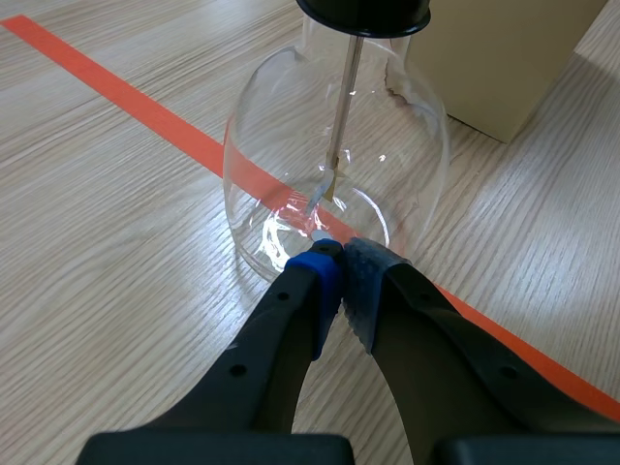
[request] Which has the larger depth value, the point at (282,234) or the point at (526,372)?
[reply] The point at (282,234)
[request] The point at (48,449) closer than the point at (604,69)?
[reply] Yes
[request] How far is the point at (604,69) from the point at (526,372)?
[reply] About 38.4 cm
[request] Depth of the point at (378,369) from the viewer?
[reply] About 16.4 cm
